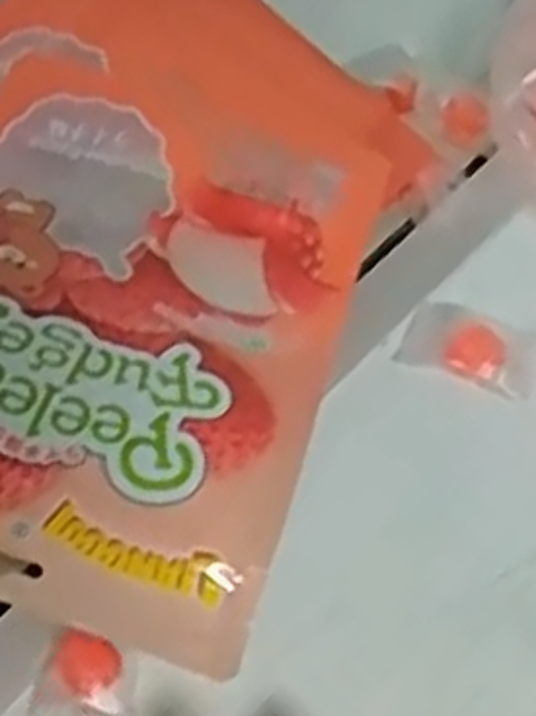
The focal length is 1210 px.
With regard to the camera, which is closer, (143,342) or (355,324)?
(143,342)

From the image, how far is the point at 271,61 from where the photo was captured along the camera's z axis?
1.675 feet

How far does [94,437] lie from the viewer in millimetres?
386

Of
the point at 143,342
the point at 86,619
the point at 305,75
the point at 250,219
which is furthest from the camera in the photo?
the point at 305,75

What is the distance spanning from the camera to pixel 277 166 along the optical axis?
1.545 feet

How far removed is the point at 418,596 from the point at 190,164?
0.600 ft

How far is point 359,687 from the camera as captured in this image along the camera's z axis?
0.400 meters

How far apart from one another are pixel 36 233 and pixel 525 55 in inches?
7.96

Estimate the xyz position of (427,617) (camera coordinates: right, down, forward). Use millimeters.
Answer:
(53, 87, 414)

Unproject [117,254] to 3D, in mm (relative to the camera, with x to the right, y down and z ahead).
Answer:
(-55, -38, 442)

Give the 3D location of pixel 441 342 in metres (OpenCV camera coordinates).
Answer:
(0.066, -0.006, 0.462)

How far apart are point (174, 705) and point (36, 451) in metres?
0.093

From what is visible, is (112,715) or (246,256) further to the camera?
(246,256)

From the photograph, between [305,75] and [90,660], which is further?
[305,75]

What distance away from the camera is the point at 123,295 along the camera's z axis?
0.427 m

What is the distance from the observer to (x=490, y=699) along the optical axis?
1.320 feet

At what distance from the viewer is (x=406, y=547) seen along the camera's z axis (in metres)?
0.426

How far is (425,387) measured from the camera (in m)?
0.454

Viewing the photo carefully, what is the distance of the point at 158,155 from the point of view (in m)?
0.464

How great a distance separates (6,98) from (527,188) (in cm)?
21.8

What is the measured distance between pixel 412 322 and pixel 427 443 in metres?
0.053

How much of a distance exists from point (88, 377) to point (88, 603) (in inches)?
2.91

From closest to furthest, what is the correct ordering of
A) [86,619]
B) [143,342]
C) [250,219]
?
[86,619] → [143,342] → [250,219]
